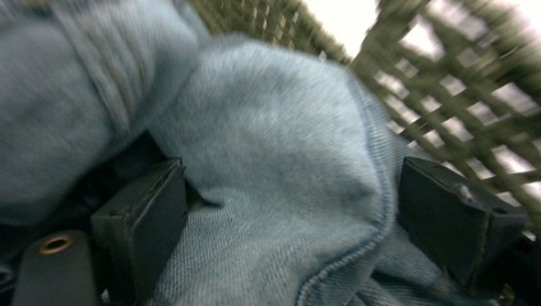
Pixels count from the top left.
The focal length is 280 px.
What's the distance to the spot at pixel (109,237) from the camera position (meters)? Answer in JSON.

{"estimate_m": 0.060}

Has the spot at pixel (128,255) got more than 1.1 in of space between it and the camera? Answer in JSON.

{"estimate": true}

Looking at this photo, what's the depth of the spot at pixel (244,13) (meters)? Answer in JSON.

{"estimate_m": 0.210}

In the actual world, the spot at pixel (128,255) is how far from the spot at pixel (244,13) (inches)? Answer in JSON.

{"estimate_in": 7.8}

